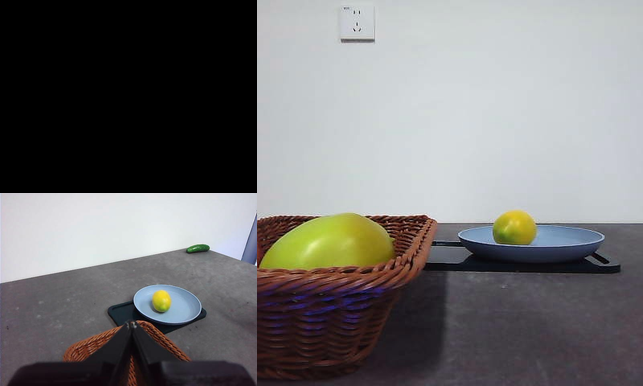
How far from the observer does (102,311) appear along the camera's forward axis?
1.808 ft

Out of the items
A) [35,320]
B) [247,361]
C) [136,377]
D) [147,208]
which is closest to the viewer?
[136,377]

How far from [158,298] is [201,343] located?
161mm

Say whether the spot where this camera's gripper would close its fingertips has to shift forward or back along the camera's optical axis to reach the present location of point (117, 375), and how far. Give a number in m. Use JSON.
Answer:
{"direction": "back", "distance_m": 0.054}

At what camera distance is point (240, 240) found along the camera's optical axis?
131.2 cm

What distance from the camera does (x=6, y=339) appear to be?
44.1 centimetres

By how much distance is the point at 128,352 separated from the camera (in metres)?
0.110

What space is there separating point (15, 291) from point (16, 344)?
0.856ft

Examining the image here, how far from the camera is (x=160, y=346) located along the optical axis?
0.093 metres

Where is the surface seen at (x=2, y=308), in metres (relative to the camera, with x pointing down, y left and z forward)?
(0.056, 0.382, 0.544)

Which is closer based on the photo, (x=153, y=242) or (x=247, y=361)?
(x=247, y=361)

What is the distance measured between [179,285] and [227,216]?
0.717 m

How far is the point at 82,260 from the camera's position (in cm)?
80.1

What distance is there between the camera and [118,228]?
0.823 m

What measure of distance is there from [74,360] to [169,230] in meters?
0.835

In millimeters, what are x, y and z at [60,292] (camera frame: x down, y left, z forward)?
(11, 246, 633)

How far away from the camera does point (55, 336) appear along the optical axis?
45.4 centimetres

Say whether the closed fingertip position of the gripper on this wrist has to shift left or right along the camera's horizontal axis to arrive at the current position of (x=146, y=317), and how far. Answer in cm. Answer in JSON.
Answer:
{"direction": "right", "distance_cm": 4.1}

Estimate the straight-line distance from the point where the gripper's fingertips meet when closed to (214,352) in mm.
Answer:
372

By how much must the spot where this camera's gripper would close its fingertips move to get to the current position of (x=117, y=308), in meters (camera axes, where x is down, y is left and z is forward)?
(0.030, 0.042, 0.430)

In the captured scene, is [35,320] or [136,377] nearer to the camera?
[136,377]

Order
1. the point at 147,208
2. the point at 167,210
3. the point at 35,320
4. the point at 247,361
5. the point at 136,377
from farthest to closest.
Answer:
the point at 167,210
the point at 147,208
the point at 35,320
the point at 247,361
the point at 136,377

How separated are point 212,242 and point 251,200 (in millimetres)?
367

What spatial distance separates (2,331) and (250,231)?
1539 mm

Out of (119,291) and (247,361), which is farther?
(119,291)

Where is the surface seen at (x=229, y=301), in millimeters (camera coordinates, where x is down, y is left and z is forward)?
(38, -334, 628)

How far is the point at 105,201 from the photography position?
2.429ft
